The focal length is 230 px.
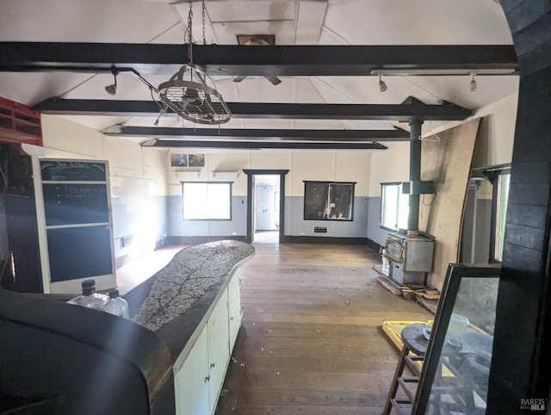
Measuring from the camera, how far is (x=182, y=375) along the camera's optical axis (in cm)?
98

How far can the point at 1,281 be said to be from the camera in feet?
9.47

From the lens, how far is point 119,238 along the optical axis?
4.71 meters

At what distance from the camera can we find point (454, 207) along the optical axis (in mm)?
3145

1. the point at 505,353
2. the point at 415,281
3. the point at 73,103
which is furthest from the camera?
the point at 415,281

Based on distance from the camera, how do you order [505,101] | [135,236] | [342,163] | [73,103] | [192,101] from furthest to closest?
[342,163]
[135,236]
[73,103]
[505,101]
[192,101]

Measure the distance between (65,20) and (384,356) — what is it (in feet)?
14.0

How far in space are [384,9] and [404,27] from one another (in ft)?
0.83

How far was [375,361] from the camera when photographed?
86.8 inches

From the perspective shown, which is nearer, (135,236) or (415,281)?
(415,281)

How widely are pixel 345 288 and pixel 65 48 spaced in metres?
4.30

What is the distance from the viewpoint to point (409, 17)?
2031 millimetres

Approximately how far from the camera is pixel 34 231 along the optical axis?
2.96 metres

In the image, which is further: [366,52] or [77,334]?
[366,52]

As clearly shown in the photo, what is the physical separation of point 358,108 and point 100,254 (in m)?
4.29

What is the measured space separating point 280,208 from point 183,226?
287 centimetres

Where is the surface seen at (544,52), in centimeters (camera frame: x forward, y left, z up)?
(71, -83, 48)

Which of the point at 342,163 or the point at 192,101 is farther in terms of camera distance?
the point at 342,163

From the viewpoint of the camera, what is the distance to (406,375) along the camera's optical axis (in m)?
2.07

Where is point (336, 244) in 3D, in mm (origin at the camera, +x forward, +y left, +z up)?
(6789, -1768, -1066)

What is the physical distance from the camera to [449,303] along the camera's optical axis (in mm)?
1180

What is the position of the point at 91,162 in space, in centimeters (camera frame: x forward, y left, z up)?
(339, 268, 66)

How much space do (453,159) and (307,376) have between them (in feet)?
10.7
